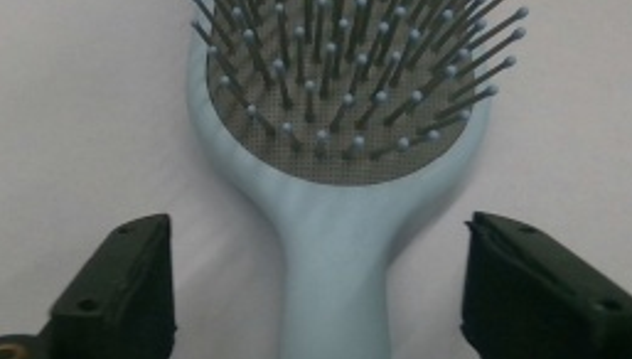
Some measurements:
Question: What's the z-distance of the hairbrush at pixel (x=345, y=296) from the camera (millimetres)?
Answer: The hairbrush at pixel (x=345, y=296) sits about 89 mm away.

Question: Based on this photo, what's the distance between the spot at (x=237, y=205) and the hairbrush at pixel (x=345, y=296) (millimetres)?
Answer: Best guess: 48 mm.

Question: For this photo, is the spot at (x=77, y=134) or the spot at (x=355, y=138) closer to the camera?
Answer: The closer one is the spot at (x=355, y=138).

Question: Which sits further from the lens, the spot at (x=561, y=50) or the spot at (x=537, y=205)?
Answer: Farther: the spot at (x=561, y=50)

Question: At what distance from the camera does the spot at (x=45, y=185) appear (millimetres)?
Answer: Estimated at 126 mm.

